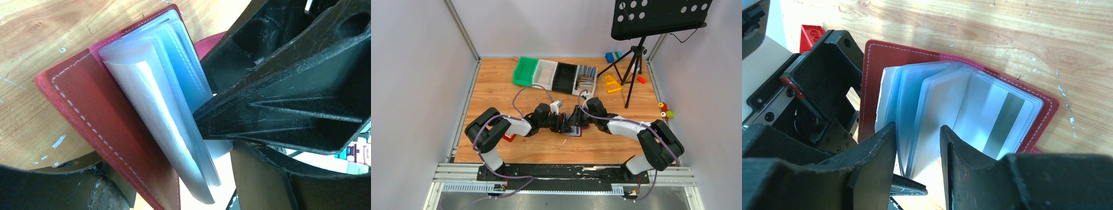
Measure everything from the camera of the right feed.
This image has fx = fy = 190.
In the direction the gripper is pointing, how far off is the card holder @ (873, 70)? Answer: 3.2 centimetres
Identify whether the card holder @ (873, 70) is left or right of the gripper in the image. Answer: left
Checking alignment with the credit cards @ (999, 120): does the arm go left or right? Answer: right
